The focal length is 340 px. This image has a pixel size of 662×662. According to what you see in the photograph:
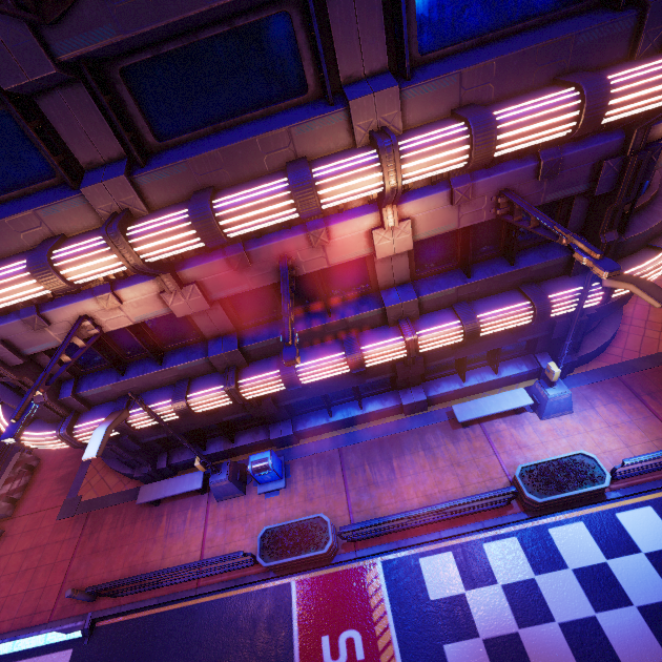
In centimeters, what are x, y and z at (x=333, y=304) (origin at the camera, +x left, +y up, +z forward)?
(-8, 75, 940)

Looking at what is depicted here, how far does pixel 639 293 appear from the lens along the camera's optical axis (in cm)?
648

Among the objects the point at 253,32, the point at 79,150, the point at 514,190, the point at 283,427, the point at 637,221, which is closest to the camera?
the point at 253,32

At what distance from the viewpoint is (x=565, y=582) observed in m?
8.46

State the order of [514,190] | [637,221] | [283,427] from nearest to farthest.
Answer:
[514,190]
[637,221]
[283,427]

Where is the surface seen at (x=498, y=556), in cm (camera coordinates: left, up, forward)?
(-456, -614, 915)

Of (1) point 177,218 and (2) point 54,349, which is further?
(2) point 54,349

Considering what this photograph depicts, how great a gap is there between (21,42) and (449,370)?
42.0 feet

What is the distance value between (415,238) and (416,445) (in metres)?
7.32

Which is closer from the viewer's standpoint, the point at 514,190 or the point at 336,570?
the point at 514,190

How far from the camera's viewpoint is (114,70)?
5.53 meters

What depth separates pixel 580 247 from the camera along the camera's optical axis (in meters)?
5.39

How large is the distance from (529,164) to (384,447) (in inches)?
366

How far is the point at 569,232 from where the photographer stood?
566 centimetres

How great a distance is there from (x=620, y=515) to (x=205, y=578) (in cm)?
1208

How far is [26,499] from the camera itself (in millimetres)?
14103

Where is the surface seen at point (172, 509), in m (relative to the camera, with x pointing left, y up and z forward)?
(5.74, -6.47, 12.21)

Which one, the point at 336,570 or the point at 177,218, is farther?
the point at 336,570

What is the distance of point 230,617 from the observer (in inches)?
380

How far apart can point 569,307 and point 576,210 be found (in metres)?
2.40

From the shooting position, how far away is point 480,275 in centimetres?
891

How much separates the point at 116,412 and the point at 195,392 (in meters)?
1.99

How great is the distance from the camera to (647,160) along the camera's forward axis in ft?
22.8
